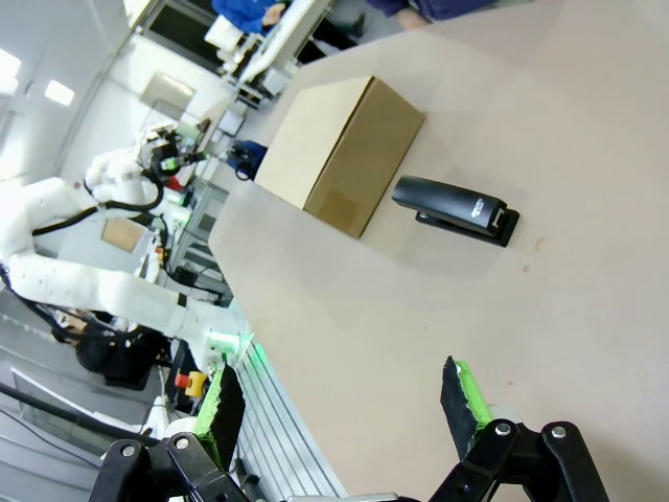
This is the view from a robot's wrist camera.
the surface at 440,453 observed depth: 10.8 inches
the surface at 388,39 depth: 25.5 inches
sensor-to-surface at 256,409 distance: 31.1 inches
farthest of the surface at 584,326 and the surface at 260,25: the surface at 260,25
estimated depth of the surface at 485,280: 12.1 inches
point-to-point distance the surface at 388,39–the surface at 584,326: 25.2 inches
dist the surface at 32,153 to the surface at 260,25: 131.3 inches
